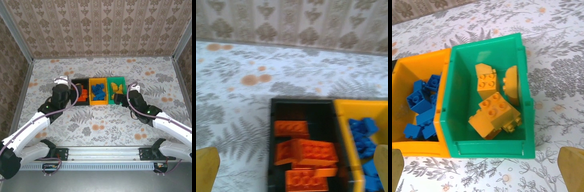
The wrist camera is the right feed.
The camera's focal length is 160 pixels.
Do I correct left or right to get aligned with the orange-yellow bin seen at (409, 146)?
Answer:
left
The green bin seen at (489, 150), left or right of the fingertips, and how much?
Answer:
right by 0.014 m
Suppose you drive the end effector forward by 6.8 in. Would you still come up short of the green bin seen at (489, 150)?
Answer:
no
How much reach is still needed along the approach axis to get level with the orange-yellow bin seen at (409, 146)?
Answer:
0.123 m
